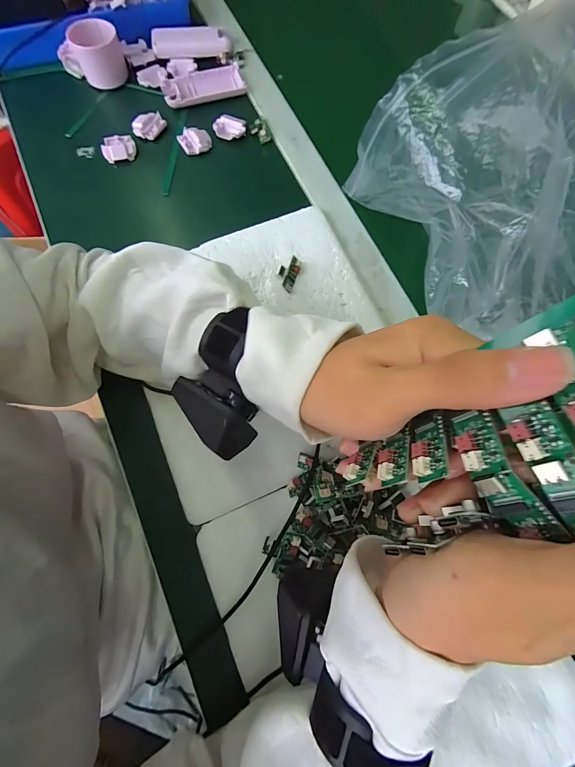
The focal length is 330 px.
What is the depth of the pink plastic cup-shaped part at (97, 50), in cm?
42.3
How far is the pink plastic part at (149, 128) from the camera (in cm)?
41.4
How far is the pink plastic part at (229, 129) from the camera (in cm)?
41.6
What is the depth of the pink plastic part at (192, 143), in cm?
40.8
